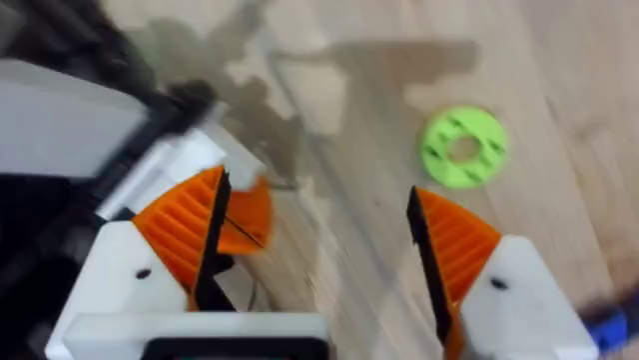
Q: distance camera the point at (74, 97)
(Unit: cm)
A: Around 17.7 centimeters.
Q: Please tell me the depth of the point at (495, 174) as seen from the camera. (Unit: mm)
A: Around 415 millimeters.
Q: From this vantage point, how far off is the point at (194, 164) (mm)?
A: Around 237 millimeters.
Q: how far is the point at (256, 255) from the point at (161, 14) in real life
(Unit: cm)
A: Around 29.8 centimeters.
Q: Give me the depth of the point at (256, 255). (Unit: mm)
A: Around 469 millimeters.
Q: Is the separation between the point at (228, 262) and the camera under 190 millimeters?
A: Nope.
